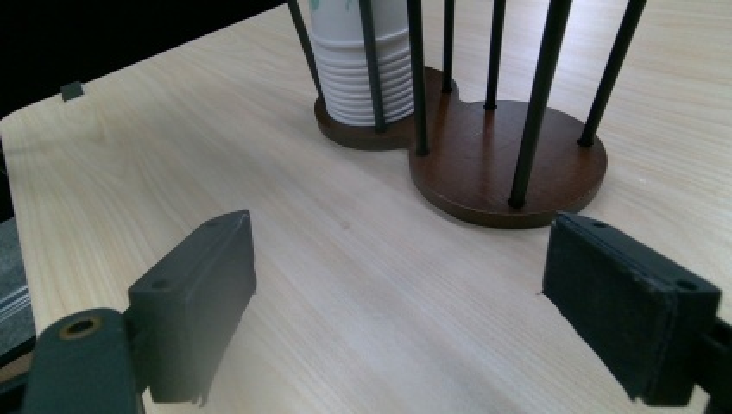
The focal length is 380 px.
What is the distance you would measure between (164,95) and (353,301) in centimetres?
31.4

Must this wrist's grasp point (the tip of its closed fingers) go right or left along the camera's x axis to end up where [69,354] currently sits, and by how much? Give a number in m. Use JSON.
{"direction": "left", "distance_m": 0.052}

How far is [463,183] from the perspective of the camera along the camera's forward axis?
202 millimetres

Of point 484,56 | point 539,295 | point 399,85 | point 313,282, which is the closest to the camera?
point 539,295

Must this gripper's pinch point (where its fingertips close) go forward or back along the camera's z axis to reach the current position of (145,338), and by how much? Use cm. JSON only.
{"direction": "back", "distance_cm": 4.8}

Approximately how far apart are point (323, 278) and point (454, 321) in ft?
0.21

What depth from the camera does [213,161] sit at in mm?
272

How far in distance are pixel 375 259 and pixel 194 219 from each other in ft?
0.39

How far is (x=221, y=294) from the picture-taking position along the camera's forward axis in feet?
0.26

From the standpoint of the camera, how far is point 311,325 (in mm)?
166

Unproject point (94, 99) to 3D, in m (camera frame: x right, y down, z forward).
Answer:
(-0.285, -0.113, 0.391)

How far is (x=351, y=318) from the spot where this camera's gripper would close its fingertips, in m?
0.07

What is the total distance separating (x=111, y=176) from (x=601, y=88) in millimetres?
322

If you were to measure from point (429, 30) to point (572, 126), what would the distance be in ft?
0.73

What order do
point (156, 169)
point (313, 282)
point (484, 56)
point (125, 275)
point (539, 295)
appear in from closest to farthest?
point (539, 295), point (313, 282), point (125, 275), point (156, 169), point (484, 56)

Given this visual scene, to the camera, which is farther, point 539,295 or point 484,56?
point 484,56

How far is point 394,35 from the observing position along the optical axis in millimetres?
220

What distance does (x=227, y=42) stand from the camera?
45.3 cm

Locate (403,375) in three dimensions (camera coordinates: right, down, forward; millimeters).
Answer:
(15, 66, 145)

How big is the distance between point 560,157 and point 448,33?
0.352 ft

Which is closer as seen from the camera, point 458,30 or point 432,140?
point 432,140

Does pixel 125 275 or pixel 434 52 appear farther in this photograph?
pixel 434 52

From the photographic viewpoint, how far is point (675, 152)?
21.1 cm

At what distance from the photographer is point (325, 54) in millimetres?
237

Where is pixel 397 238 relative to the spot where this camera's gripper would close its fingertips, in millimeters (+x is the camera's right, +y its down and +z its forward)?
(8, 10, 83)

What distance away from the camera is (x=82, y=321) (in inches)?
2.41

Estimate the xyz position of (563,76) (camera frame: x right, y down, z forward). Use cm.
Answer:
(15.2, -9.9, 28.6)
